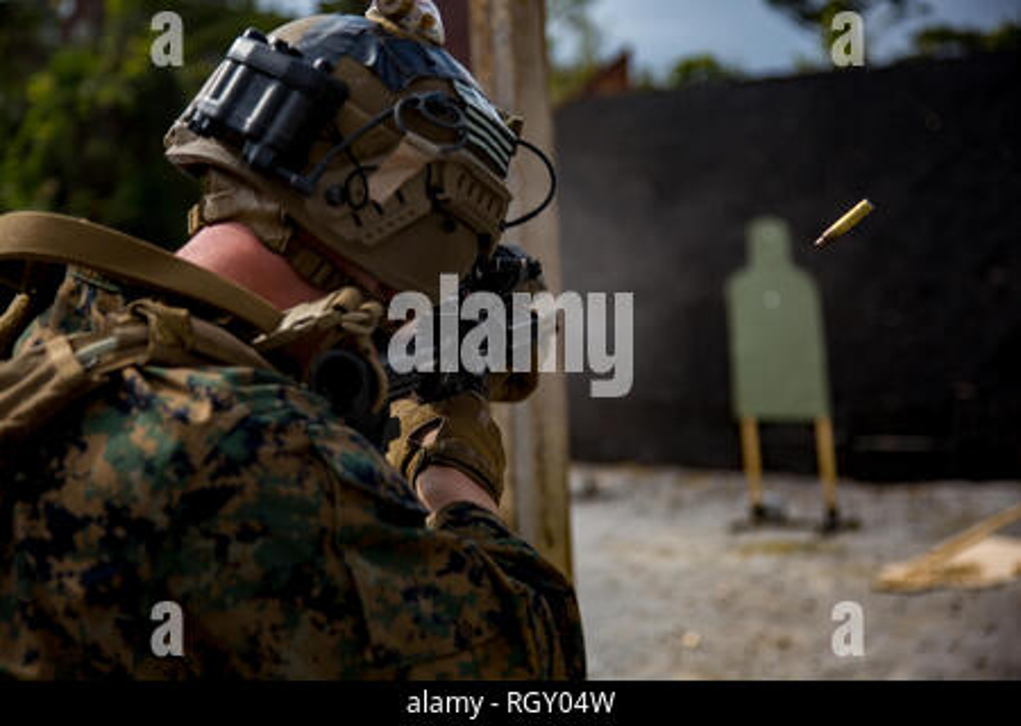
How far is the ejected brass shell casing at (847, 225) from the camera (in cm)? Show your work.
Edge pixels: (816, 247), (871, 201)
Real size: about 10.1 cm
Apparent size = sqrt((871 - 816)^2 + (247 - 201)^2) = 72 px
Focal length: about 960 px
Depth = focal length * real size / apparent size = 960 * 10.1 / 72 = 134.7 cm
